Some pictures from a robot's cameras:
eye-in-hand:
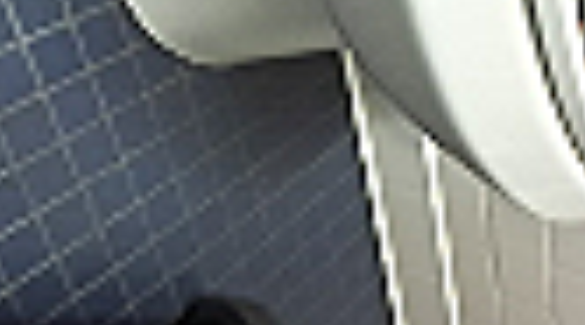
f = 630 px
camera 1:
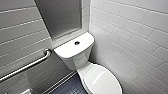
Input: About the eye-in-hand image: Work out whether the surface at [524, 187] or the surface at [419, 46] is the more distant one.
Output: the surface at [524, 187]
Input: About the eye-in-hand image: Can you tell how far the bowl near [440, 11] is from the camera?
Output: 305 mm
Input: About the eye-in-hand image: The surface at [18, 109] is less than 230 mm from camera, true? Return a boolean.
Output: false
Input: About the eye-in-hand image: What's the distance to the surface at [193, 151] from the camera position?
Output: 722 mm
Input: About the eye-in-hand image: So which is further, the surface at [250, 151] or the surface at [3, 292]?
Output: the surface at [250, 151]
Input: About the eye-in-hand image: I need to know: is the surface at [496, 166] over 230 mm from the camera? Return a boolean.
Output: true
